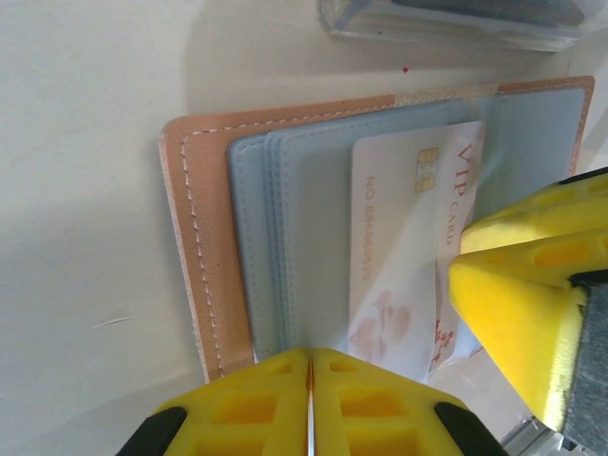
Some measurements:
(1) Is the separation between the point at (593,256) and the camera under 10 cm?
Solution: yep
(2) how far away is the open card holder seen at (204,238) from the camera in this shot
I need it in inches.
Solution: about 3.0 in
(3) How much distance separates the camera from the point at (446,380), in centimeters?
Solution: about 16.2 cm
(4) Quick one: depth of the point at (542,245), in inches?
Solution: about 3.4 in
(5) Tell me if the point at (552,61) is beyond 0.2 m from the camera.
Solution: nope
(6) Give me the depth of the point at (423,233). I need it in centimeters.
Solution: about 10.3 cm
